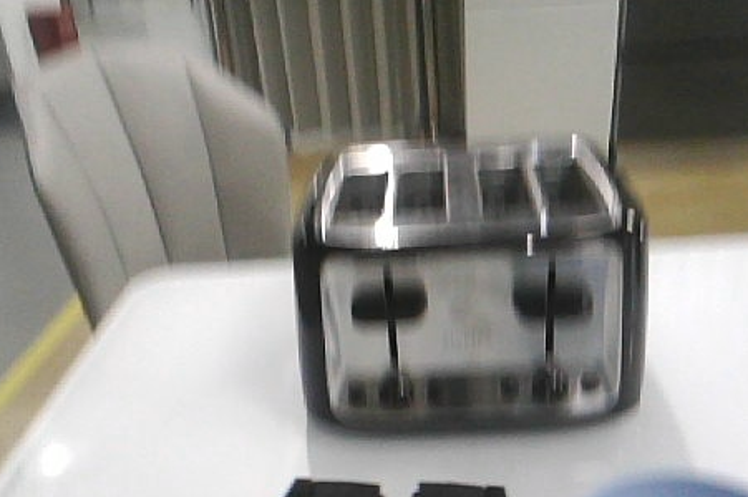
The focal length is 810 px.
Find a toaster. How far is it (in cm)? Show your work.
Location: (470, 279)
Edges: (296, 288), (644, 277)
Size in the image = sqrt((644 - 296)^2 + (288 - 277)^2) = 348 px
Real size ≈ 24.6 cm
Distance = focal length * real size / size in the image = 810 * 24.6 / 348 = 57.3 cm
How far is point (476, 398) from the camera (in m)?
0.611
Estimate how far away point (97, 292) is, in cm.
140.8
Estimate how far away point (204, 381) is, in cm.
74.2
